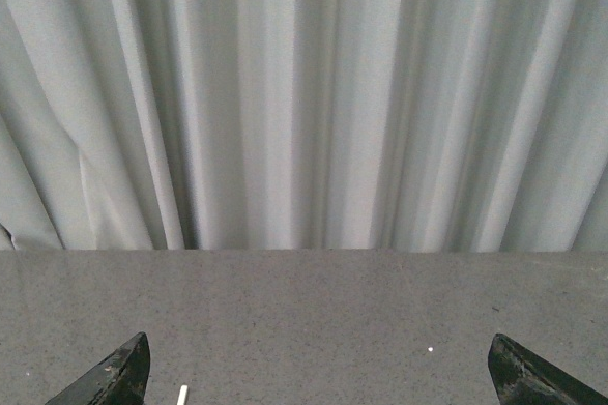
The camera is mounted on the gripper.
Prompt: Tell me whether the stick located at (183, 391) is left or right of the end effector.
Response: left

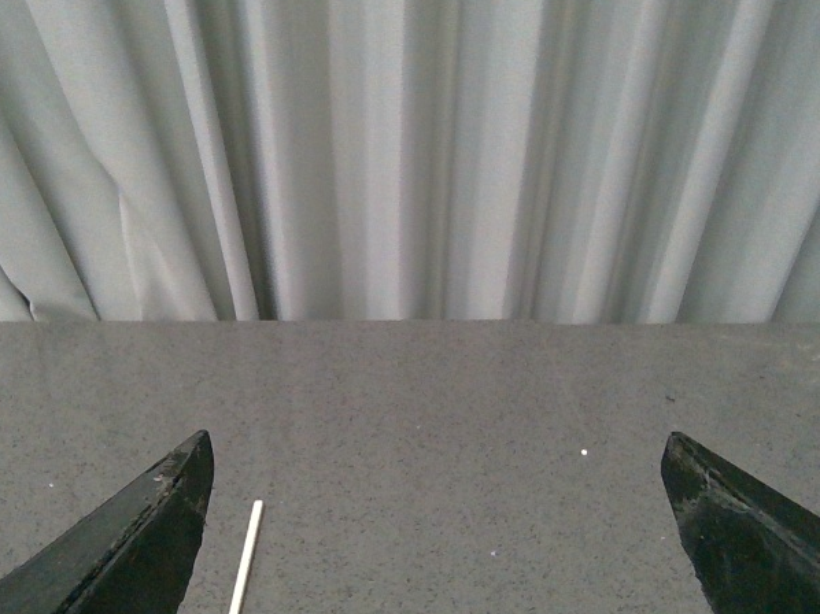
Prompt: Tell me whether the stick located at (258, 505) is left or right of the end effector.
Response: left

